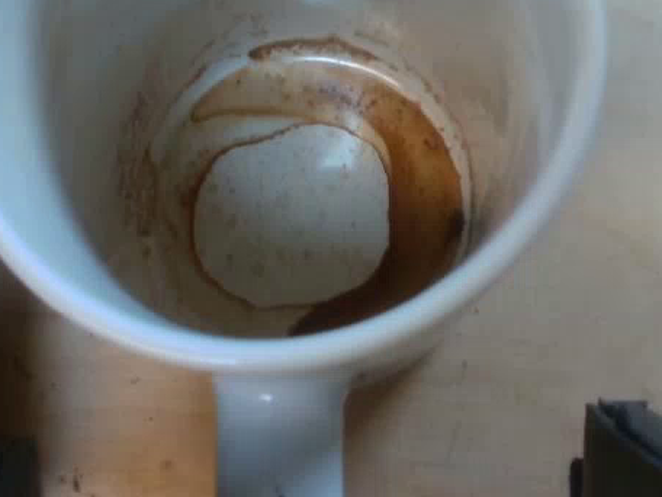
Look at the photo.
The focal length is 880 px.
- Tell me the distance from the camera to the white mug at (253, 135). Reply in plain English.
- The depth is 196 millimeters.
- How far does the camera sit from the point at (135, 164)? Reply in plain English.
- Estimated at 176 millimeters.
- depth of the point at (74, 330)
Reply in plain English.
- Its depth is about 195 millimeters.
- At what distance from the camera does the point at (113, 454) appear? Reply in plain English.
- 189 millimeters, roughly.
- I'd like the distance from the camera to the point at (279, 93). Reply in plain English.
- Looks like 198 millimeters.
